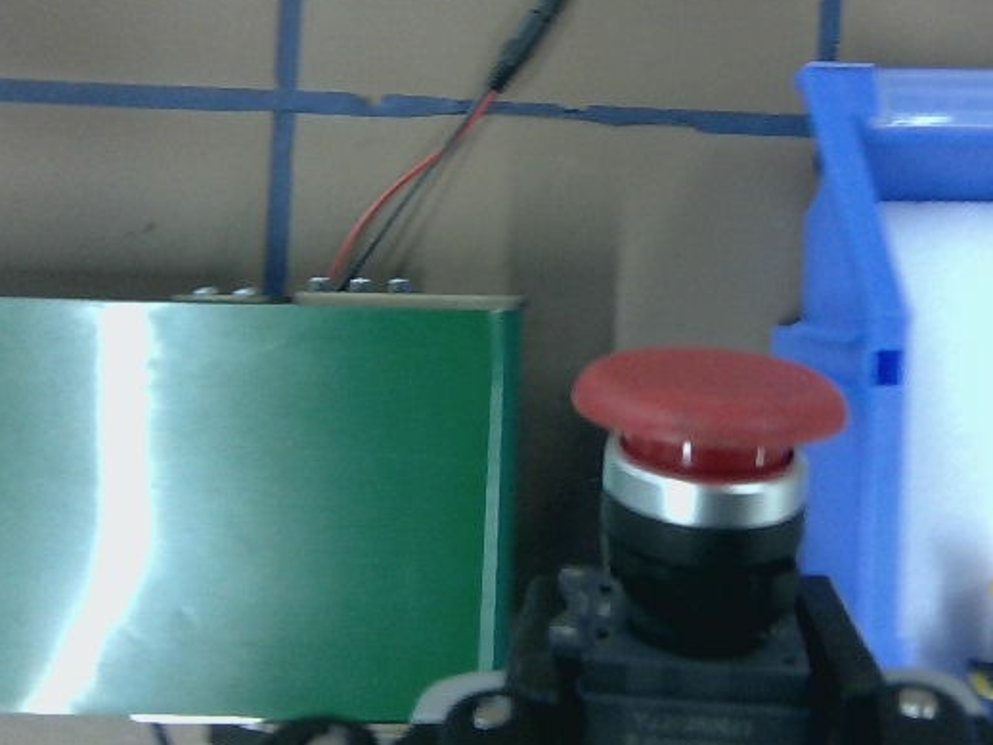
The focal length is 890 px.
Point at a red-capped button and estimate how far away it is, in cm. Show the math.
Pixel: (718, 414)
Edges: (580, 413), (846, 413)
Size in pixels = 846 - 580 = 266 px
Real size ≈ 4.1 cm
Distance from the camera = focal length × real size / size in pixels = 890 × 4.1 / 266 = 13.7 cm
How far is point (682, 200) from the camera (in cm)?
39.3
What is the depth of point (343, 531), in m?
0.321
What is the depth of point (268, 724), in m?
0.327
